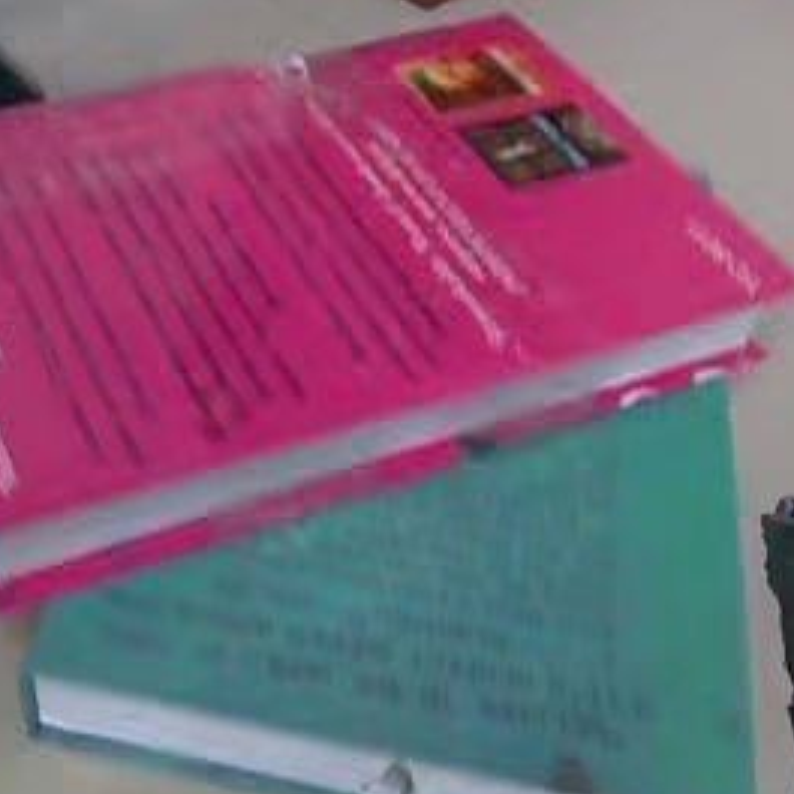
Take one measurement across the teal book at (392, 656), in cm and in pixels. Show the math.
True span ~ 17.4 cm
Opposite edges: (24, 685), (747, 629)
Span in pixels = sqrt((747 - 24)**2 + (685 - 629)**2) = 725 px
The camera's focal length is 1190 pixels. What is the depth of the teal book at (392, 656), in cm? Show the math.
Depth = focal length * true span / span in pixels = 1190 * 17.4 / 725 = 28.6 cm
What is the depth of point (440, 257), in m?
0.344
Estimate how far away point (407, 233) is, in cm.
35.0
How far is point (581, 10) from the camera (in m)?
0.519
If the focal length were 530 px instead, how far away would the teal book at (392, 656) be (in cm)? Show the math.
Depth = focal length * true span / span in pixels = 530 * 17.4 / 725 = 12.7 cm
